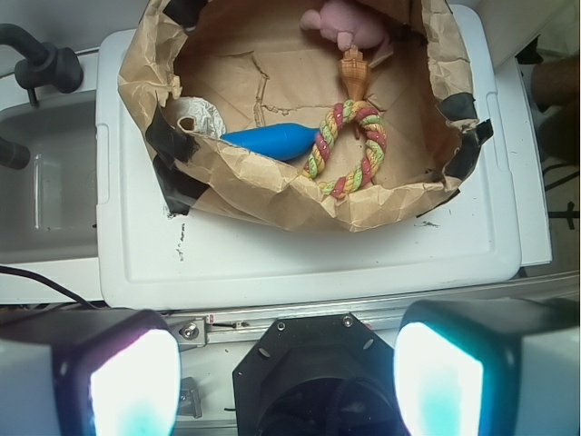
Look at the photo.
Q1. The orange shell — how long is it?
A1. Approximately 4.7 centimetres.

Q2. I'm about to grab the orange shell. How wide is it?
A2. Approximately 2.7 centimetres.

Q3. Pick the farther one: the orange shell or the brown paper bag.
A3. The orange shell.

